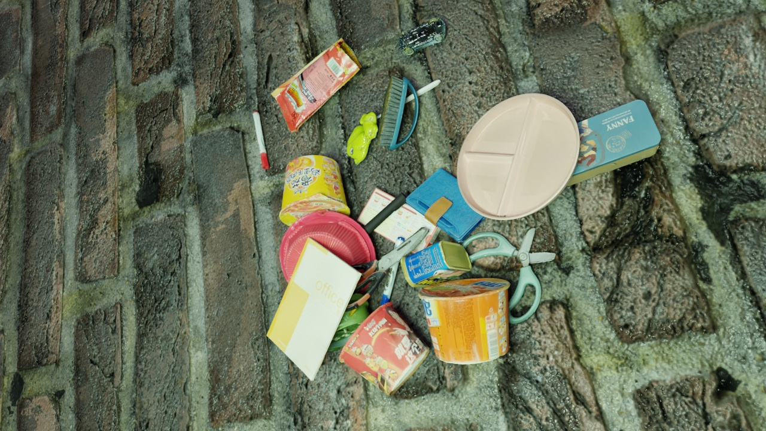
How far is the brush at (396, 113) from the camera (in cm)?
108.7
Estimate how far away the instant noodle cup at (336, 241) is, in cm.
103.7
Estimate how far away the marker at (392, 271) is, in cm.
102.9
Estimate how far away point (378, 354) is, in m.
0.905
